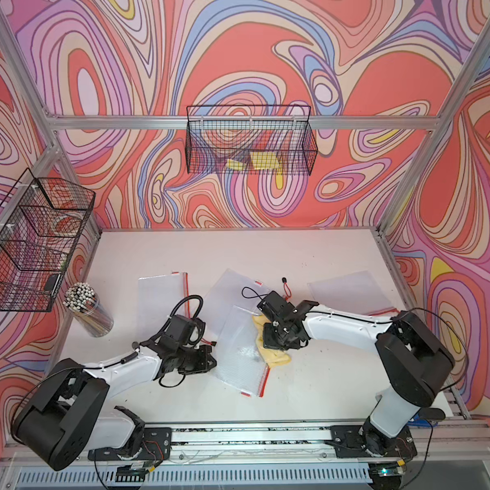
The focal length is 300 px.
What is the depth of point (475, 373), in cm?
81.4
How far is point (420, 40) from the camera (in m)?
0.78
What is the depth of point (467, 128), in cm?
83.3
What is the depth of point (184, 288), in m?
1.05
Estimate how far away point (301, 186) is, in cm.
112.4
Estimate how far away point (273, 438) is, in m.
0.77
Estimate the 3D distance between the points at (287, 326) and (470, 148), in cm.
71.9
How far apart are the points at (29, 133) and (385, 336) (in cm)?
102.3
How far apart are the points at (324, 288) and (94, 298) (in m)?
0.74
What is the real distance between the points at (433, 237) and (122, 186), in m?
1.08
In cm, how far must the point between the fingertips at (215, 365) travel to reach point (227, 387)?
6.8
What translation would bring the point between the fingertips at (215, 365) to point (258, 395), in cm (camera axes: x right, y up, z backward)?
11.8, -6.5, 4.4
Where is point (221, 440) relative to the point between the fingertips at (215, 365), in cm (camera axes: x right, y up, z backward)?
1.8, -15.5, 10.3
